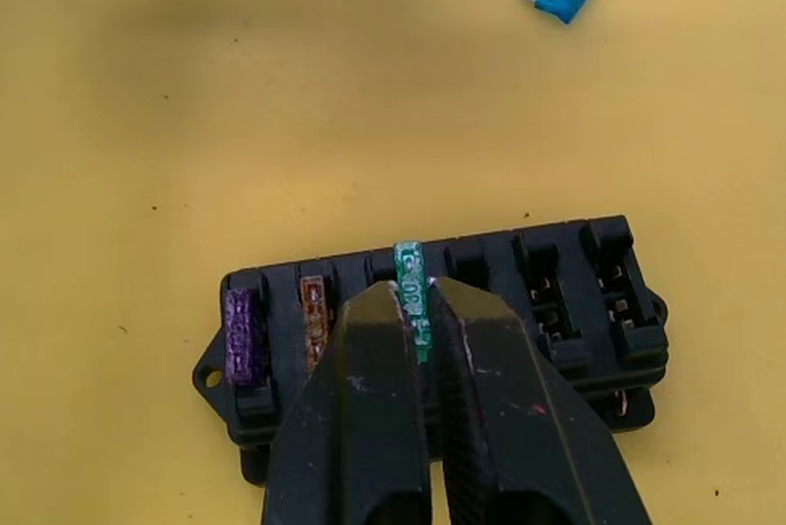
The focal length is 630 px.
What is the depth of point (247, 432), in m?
0.130
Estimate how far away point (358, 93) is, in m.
0.189
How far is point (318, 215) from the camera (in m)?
0.172
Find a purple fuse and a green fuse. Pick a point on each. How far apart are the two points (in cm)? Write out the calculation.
Purple fuse: at (243, 325), depth: about 13.4 cm
Green fuse: at (408, 252), depth: about 12.3 cm
Offset in the image plane: about 3.8 cm
Depth offset = 13.4 - 12.3 = 1.1 cm
Straight-line distance = sqrt(offset in the image plane^2 + depth offset^2) = sqrt(3.8^2 + 1.1^2) = 4.0 cm
